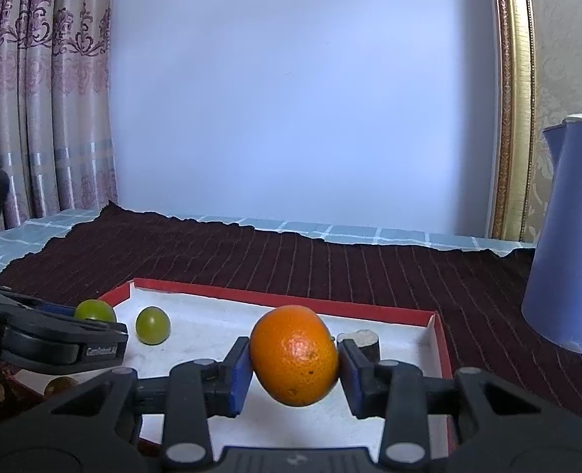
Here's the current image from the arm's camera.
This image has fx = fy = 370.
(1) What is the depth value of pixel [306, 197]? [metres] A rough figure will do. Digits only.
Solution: 0.97
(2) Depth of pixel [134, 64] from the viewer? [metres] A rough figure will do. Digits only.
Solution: 1.08
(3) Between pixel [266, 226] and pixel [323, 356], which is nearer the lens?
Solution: pixel [323, 356]
